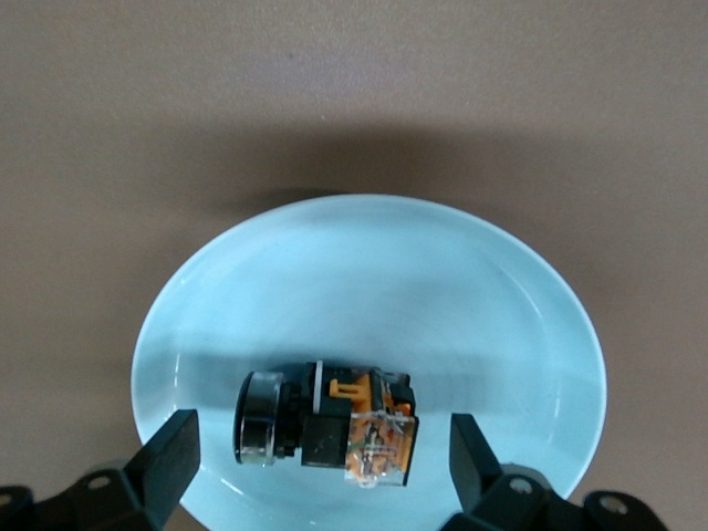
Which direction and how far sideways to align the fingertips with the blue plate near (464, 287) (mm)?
51 mm to the right to line up with the blue plate near (464, 287).

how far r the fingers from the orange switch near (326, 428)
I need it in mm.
The gap is 9 mm.

